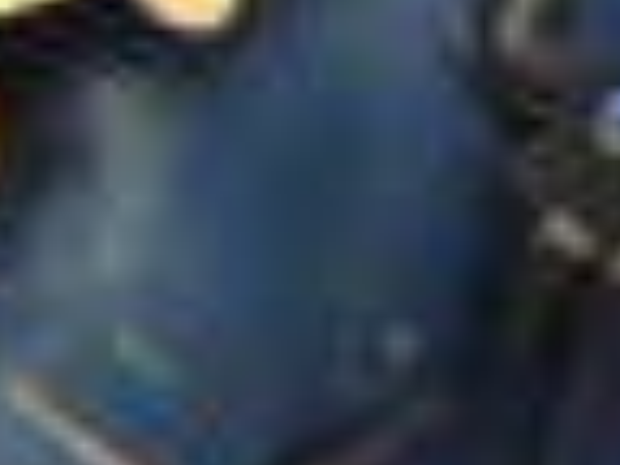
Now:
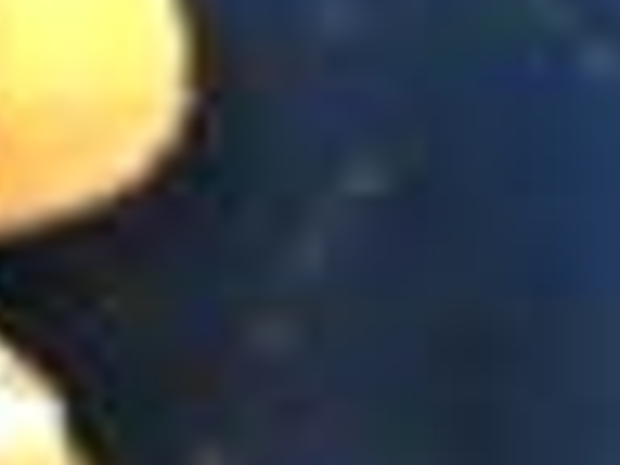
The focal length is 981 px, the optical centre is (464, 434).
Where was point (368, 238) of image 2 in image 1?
[181, 158]
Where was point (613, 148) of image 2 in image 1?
[298, 120]
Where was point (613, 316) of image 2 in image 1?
[304, 201]
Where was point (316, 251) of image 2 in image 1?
[158, 163]
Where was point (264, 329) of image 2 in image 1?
[134, 197]
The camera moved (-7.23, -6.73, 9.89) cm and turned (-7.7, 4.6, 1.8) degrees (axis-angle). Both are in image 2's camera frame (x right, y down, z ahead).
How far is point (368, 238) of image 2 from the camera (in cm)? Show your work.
Match in image 1: (181, 158)
Lens distortion: too large to triangulate
Depth by eye: about 9.5 cm
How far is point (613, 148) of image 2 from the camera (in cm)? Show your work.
Match in image 1: (298, 120)
Lens distortion: too large to triangulate
Depth by eye: about 10.0 cm
